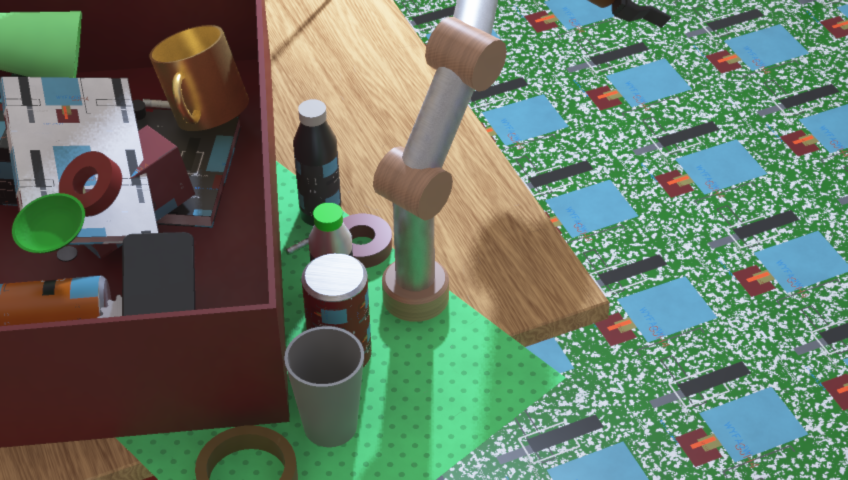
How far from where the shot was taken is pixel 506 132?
2.86m

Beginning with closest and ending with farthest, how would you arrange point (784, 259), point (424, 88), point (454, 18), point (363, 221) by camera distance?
1. point (454, 18)
2. point (363, 221)
3. point (424, 88)
4. point (784, 259)

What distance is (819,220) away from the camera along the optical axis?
2.68 m

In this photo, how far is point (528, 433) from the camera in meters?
2.36

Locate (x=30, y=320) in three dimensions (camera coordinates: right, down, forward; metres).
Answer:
(-0.406, 0.083, 1.606)

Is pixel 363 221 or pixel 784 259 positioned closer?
pixel 363 221

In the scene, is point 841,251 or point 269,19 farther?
point 841,251

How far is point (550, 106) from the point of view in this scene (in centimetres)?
291.0

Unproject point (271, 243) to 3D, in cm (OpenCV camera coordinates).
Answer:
(-14.9, 0.3, 151.6)

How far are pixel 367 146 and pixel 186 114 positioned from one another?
0.742 feet

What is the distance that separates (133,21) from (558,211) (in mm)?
1003

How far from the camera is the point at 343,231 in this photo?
5.325 ft

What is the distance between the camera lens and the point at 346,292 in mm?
1534

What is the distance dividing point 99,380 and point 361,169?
1.550 feet

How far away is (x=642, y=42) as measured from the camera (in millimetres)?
3044

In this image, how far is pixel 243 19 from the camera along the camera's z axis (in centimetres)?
194.6

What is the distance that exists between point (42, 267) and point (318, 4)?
1.859 ft

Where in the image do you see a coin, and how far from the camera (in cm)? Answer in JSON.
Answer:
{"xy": [67, 254], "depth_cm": 174.3}
